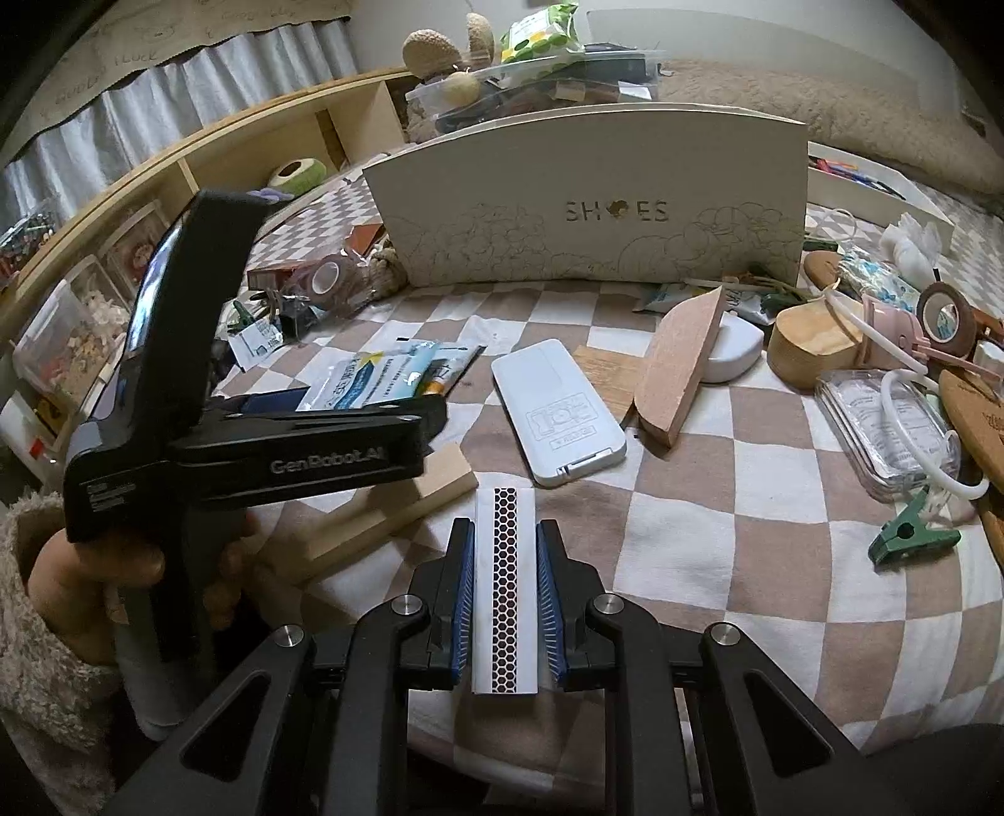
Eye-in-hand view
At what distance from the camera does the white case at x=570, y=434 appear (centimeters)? The camera is 15.1 cm from the white case at x=570, y=434.
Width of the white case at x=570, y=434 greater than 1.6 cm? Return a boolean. true
